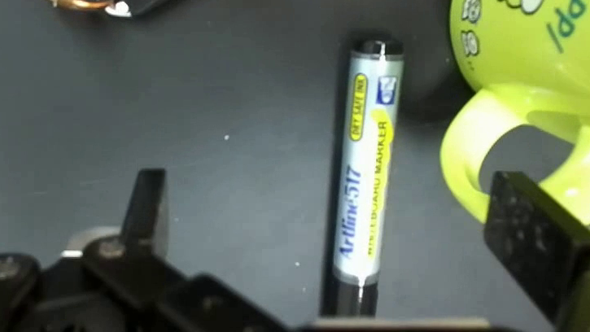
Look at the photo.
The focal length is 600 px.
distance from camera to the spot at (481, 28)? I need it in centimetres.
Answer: approximately 20.5 centimetres
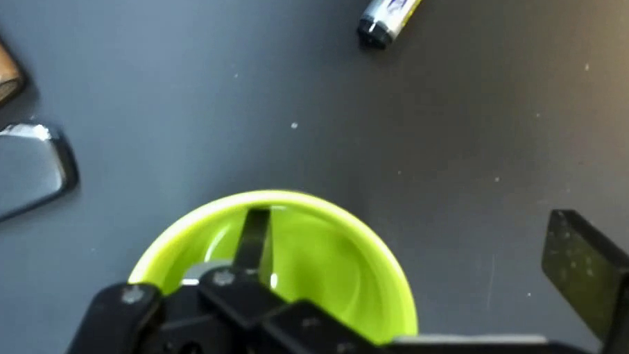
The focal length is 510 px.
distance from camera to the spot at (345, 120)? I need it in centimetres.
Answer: approximately 24.3 centimetres
